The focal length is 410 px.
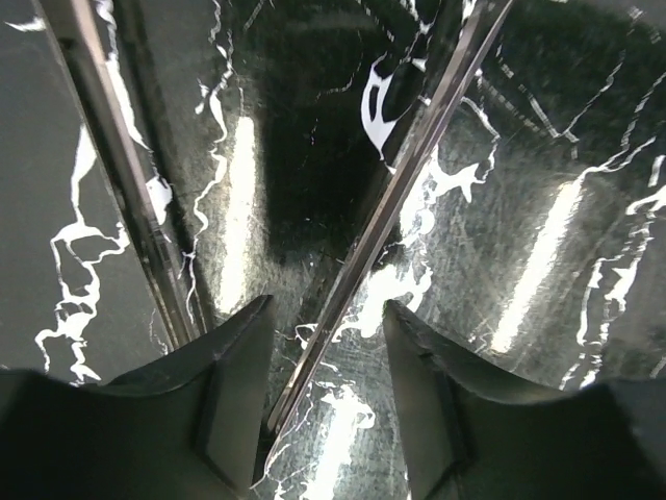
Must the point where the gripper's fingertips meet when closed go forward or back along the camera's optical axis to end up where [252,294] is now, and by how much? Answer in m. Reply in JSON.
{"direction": "forward", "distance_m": 0.021}

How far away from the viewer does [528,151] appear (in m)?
0.145

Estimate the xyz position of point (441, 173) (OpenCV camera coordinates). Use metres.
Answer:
(0.039, -0.029, 0.149)

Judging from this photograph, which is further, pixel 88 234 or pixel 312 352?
pixel 312 352

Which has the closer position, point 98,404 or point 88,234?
point 98,404

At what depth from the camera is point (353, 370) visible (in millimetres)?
189

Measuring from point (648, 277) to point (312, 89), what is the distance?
0.157 metres

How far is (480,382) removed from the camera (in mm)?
73

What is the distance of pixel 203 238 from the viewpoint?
159mm

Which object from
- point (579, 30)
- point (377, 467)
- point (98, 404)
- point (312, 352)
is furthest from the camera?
point (377, 467)

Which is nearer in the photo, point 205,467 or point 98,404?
point 98,404

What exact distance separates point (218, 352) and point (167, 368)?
1.3 cm

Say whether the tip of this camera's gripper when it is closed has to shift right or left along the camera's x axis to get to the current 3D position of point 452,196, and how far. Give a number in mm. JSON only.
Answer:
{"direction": "right", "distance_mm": 46}

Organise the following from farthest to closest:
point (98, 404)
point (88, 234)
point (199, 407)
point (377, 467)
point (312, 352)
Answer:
point (377, 467) > point (312, 352) > point (88, 234) > point (199, 407) > point (98, 404)

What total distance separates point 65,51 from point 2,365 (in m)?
0.145

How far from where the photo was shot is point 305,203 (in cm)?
15.3

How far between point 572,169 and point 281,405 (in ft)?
0.535

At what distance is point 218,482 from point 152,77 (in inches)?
4.83

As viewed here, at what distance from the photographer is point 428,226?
0.517 ft

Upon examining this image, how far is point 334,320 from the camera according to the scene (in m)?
0.176

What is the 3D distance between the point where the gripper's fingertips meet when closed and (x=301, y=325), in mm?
33

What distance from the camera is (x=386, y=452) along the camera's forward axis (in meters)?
0.214

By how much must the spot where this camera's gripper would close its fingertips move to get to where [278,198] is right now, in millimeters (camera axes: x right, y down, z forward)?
(-19, -40, 3)

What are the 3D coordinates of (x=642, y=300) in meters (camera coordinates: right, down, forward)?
(0.133, 0.020, 0.174)

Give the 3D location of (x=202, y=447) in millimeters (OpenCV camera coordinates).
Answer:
(-23, 33, 69)

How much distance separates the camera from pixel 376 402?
19.8 cm

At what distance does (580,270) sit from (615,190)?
0.114ft
